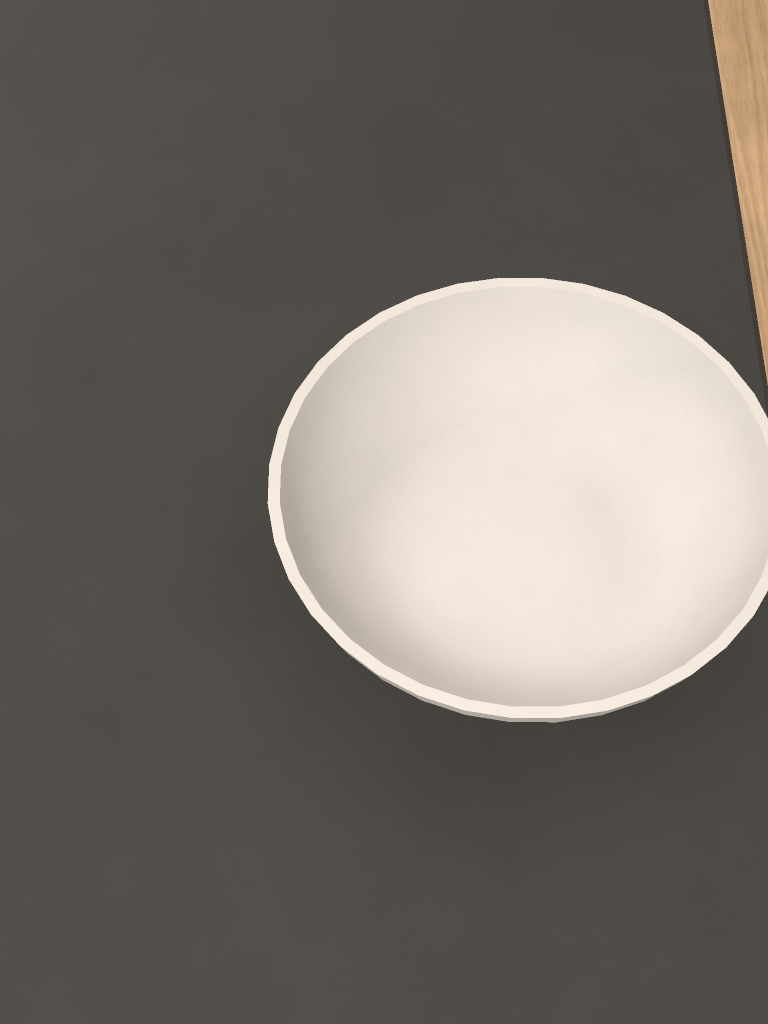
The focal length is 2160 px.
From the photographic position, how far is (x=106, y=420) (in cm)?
59.1

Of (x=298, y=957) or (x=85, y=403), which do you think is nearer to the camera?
(x=298, y=957)

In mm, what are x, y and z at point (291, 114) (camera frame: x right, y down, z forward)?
(-28, -119, 648)

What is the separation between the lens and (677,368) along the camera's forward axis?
0.57 metres

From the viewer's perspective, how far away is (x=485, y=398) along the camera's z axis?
1.912 feet

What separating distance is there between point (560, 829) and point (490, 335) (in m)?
0.14

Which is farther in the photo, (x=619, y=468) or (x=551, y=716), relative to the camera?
(x=619, y=468)

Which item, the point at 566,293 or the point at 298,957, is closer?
the point at 298,957

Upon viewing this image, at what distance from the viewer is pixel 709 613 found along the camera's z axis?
0.54 meters

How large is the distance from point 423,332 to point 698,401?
0.07 meters

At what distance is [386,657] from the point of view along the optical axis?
53.1 cm

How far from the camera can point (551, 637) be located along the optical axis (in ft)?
1.81

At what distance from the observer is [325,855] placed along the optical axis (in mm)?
524

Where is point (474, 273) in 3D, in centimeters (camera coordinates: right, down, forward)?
(2.6, -6.8, 61.7)

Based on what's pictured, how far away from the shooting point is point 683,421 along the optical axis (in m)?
0.57

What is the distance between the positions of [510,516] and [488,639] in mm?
37

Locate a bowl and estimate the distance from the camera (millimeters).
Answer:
(524, 499), 572 millimeters

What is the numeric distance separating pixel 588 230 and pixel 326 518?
5.14 inches
